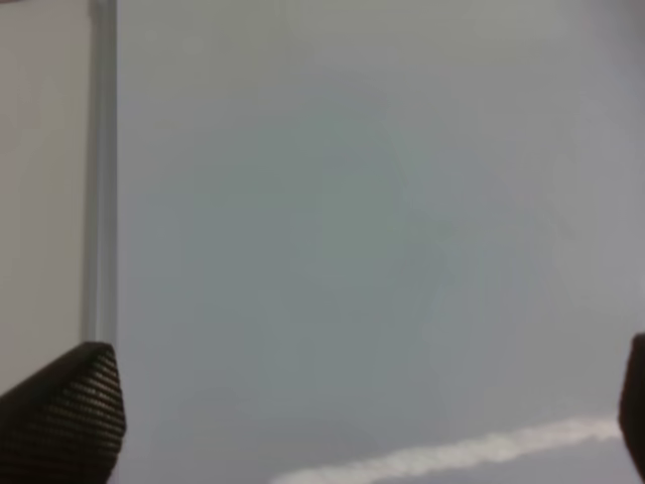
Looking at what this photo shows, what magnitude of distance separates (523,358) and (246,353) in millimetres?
180

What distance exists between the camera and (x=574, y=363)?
1.298ft

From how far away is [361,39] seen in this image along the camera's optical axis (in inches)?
20.03

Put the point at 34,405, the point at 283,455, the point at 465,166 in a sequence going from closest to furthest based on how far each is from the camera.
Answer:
the point at 34,405 < the point at 283,455 < the point at 465,166

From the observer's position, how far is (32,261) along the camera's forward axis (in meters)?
0.440

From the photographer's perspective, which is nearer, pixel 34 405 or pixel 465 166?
pixel 34 405

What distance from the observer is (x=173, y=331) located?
0.412m

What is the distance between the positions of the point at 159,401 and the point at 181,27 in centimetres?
31.1

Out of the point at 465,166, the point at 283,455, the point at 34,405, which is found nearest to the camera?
the point at 34,405

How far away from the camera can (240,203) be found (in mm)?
449

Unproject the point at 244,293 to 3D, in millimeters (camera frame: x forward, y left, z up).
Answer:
(421, 58, -33)

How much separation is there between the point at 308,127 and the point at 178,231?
12.7 centimetres

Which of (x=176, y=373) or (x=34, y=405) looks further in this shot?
(x=176, y=373)

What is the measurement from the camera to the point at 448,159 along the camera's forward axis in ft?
1.503

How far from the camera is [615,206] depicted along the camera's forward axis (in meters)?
0.438

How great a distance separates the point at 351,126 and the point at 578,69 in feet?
0.618

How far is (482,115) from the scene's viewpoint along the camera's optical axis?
473 millimetres

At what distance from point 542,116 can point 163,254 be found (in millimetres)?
302

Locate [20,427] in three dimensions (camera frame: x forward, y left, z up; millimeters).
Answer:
(92, 46, -27)

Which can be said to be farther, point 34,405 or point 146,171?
point 146,171

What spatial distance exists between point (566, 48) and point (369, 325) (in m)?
0.284

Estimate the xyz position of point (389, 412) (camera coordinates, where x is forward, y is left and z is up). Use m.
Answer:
(0.385, -0.039, -0.105)

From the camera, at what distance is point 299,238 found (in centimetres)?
43.6
